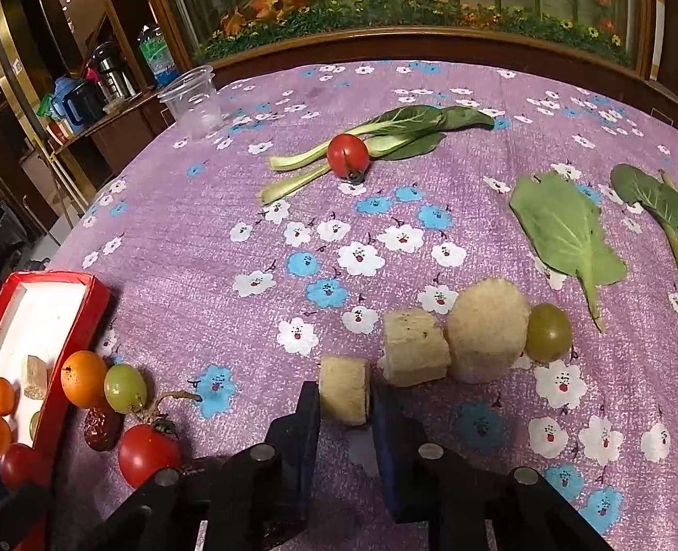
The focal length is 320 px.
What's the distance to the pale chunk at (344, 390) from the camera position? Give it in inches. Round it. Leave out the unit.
4
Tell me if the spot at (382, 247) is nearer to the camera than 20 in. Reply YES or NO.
YES.
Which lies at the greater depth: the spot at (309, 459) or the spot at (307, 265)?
spot at (307, 265)
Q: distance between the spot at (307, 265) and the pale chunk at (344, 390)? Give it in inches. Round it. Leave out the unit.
3
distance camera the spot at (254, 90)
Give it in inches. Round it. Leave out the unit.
17
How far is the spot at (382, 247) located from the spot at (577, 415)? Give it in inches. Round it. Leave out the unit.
5
